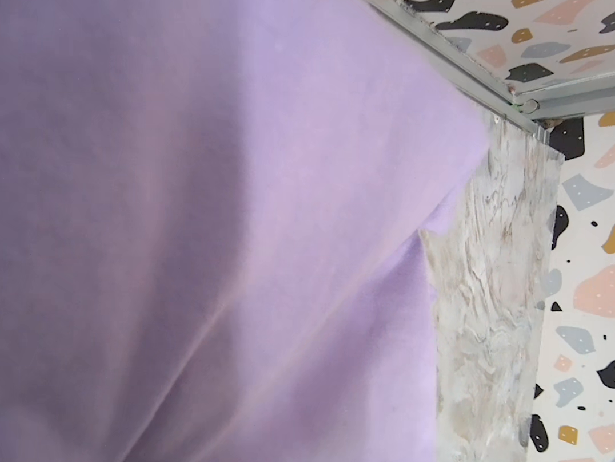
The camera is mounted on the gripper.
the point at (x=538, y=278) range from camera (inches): 19
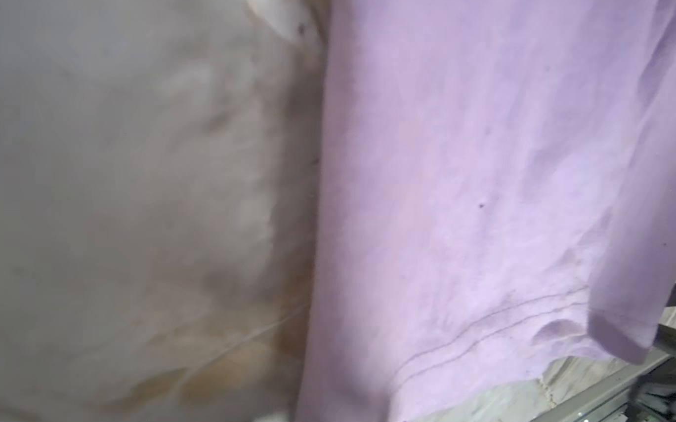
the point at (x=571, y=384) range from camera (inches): 8
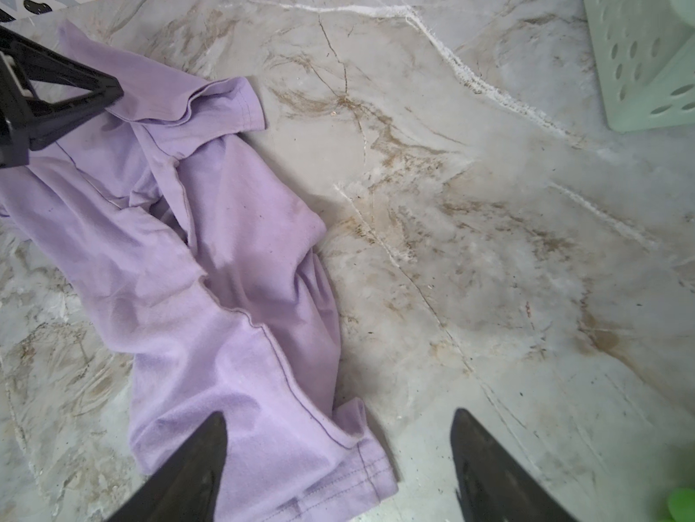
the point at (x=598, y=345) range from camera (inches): 7
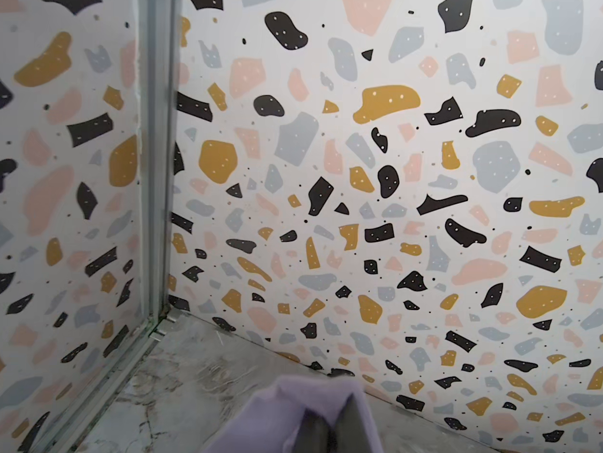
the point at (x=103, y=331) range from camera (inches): 22
